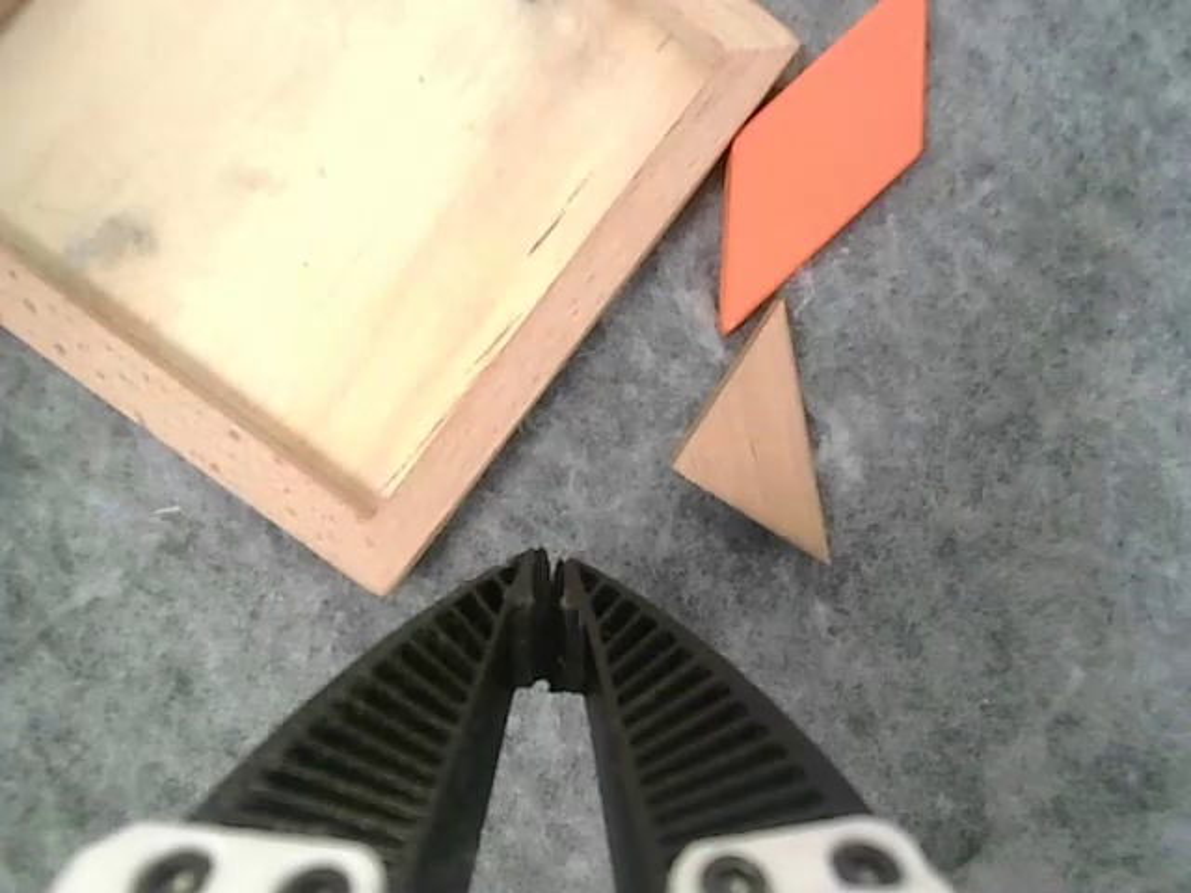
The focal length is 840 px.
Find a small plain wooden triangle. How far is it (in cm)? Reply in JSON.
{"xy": [760, 439], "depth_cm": 14.9}
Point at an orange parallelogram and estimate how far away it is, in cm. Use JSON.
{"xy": [825, 149], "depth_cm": 14.9}
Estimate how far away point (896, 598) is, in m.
0.16
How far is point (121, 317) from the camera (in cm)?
14.4
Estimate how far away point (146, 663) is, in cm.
14.7
